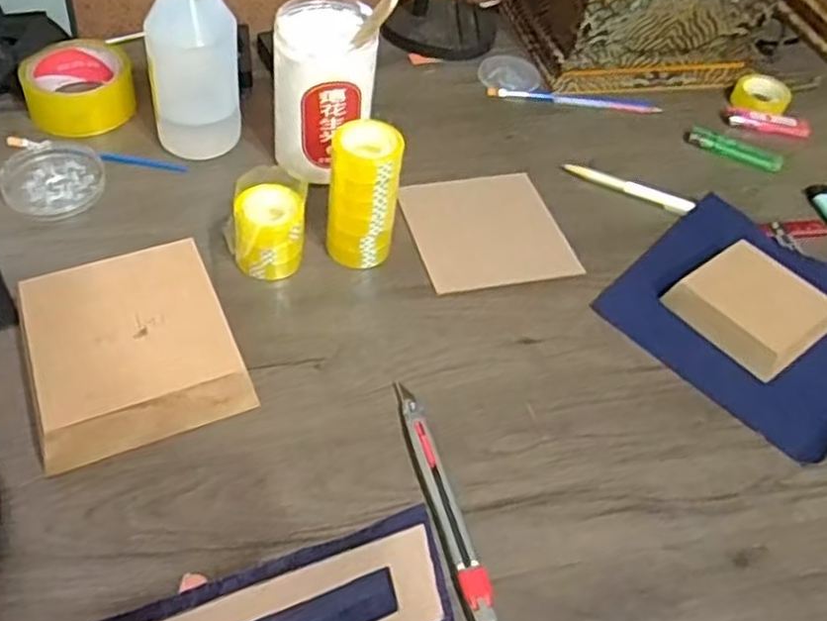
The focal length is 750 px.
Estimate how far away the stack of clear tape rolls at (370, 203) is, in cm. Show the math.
Opposite edges: (372, 119), (351, 269)
True size ≈ 11.5 cm
Size in pixels = √((372 - 351)² + (269 - 119)²) = 151 px
Distance = focal length × true size / size in pixels = 750 × 11.5 / 151 = 57.1 cm
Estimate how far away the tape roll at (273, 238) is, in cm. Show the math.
Opposite edges: (268, 183), (268, 281)
True size ≈ 7.6 cm
Size in pixels = 281 - 183 = 98 px
Distance = focal length × true size / size in pixels = 750 × 7.6 / 98 = 58.2 cm
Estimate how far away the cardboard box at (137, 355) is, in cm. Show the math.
Opposite edges: (27, 383), (225, 315)
True size ≈ 14.2 cm
Size in pixels = √((225 - 27)² + (383 - 315)²) = 209 px
Distance = focal length × true size / size in pixels = 750 × 14.2 / 209 = 51.0 cm
